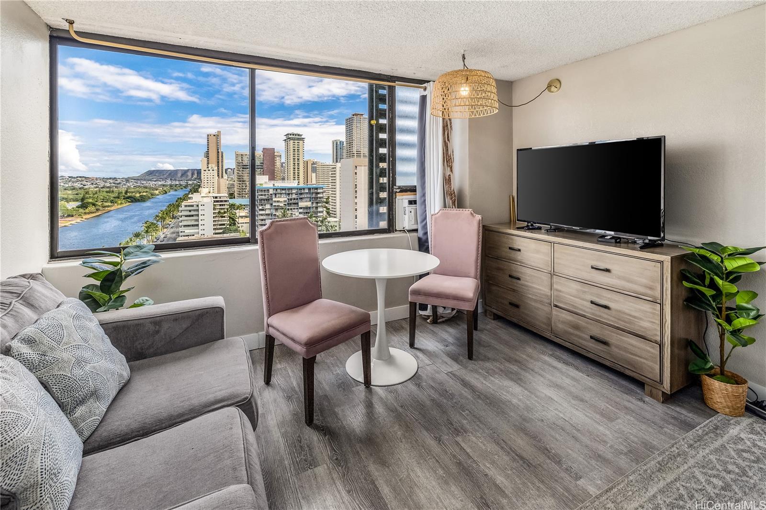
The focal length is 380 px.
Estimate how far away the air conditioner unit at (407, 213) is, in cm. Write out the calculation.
Edge pixels: (406, 192), (406, 230)
Real size ≈ 37.2 cm
Size in pixels = 230 - 192 = 38 px
Depth = focal length × real size / size in pixels = 380 × 37.2 / 38 = 372.0 cm
